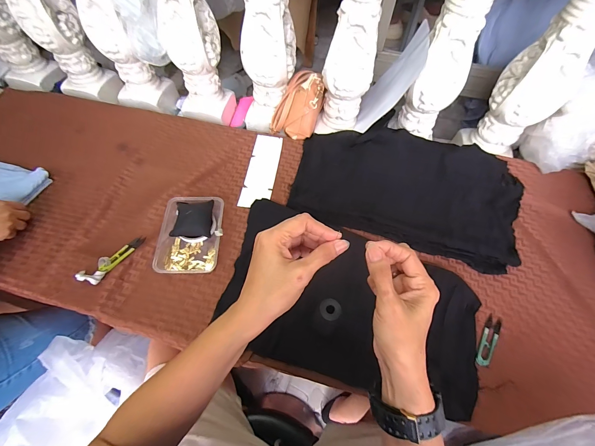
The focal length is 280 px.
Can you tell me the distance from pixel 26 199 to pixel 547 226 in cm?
114.3

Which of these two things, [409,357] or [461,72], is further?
[461,72]

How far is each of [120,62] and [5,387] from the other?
819mm

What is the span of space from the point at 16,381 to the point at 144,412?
1.909ft

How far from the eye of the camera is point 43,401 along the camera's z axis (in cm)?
56.9

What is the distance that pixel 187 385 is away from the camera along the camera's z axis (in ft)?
0.93

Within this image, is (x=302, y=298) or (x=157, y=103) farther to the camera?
(x=157, y=103)

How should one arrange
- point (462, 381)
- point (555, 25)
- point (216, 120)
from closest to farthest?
1. point (462, 381)
2. point (555, 25)
3. point (216, 120)

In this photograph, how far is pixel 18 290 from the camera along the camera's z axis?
53.4 centimetres

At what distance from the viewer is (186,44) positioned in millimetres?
678

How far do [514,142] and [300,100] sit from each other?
0.56 m

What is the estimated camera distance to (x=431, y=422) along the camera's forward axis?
264 mm

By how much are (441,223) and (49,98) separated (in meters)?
1.16

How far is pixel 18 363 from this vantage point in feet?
2.00

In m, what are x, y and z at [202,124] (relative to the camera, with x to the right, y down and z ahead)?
(-0.267, -0.278, 0.779)

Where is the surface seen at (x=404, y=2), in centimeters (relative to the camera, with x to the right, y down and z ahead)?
(52.7, -108.8, 136.5)

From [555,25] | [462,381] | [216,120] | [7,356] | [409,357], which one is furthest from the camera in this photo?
[216,120]

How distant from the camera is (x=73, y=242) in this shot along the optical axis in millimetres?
564

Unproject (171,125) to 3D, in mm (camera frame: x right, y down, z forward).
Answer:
(-340, -263, 749)

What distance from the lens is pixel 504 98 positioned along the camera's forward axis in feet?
2.06

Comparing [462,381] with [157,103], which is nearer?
[462,381]

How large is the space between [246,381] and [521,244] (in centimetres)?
95.9

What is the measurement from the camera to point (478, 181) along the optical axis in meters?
0.66
